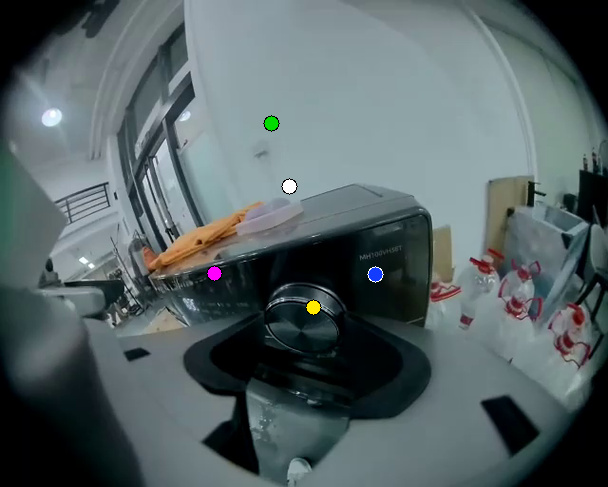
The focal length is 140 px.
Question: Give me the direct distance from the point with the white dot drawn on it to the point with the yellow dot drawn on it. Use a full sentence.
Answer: The Euclidean distance from the point with the white dot drawn on it to the point with the yellow dot drawn on it measures 33.5 inches.

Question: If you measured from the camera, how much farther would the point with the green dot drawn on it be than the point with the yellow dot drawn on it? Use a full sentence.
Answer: Compared with the point with the yellow dot drawn on it, the point with the green dot drawn on it is farther from the lens by 24.0 inches.

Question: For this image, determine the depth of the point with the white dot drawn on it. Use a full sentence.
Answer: The distance from the camera to the point with the white dot drawn on it is 33.1 inches.

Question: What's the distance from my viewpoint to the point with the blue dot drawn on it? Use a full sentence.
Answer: The point with the blue dot drawn on it has a depth from the camera of 3.7 inches.

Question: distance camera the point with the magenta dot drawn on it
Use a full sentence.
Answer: The image puts the point with the magenta dot drawn on it at a depth of 5.1 inches.

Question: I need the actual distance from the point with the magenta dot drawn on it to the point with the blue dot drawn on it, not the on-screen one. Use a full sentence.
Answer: The Euclidean distance from the point with the magenta dot drawn on it to the point with the blue dot drawn on it measures 5.7 inches.

